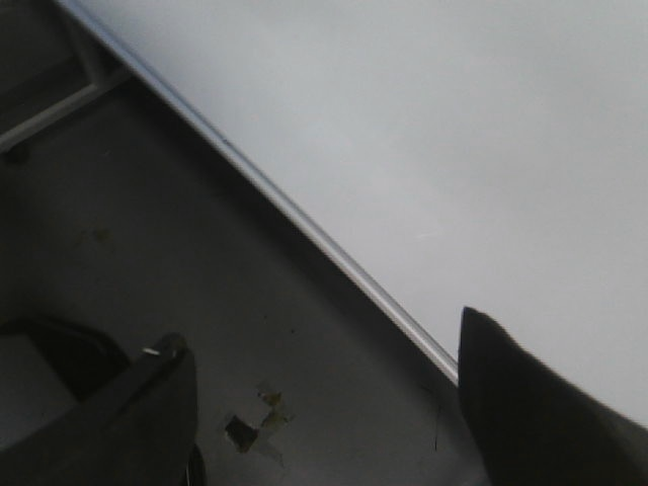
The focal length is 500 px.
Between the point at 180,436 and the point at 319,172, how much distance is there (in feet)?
1.15

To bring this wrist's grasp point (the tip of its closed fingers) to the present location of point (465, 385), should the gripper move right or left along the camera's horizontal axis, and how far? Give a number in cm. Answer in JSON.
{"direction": "right", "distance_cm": 2.9}

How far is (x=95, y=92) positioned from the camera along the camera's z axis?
4.038 feet

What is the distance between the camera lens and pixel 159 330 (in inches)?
41.69

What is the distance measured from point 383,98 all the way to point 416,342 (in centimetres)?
21.1

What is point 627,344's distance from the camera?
350 mm

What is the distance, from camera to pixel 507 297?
1.263 ft

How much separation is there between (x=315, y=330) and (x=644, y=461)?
107.0cm

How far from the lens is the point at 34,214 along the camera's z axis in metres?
1.12

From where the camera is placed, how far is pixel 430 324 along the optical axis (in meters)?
0.43

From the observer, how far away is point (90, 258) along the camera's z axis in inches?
43.15

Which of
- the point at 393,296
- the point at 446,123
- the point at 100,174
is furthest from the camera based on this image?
the point at 100,174

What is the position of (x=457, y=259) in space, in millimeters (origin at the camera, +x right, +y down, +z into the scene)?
(108, 22, 396)

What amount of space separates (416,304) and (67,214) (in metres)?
0.96

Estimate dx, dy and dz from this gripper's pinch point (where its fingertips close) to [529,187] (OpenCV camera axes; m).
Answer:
(0.142, -0.062, 0.233)

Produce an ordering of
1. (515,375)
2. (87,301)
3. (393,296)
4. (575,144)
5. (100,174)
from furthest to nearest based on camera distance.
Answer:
(100,174)
(87,301)
(393,296)
(575,144)
(515,375)

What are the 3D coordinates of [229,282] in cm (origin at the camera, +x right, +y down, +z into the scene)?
(-20.7, 11.6, 112.5)

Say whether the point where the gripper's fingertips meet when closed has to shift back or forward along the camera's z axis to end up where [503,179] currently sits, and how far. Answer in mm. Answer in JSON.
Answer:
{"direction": "forward", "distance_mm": 240}

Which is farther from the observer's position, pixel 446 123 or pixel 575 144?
pixel 446 123

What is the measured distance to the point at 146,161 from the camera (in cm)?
121.0

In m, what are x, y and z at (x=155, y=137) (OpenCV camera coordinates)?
(-0.409, -0.233, 1.238)

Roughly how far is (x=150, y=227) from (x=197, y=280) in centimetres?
17.0

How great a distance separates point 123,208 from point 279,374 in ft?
1.71

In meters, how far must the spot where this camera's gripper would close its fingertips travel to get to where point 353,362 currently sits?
1.02

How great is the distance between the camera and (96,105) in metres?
1.24

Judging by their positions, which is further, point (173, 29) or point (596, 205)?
point (173, 29)
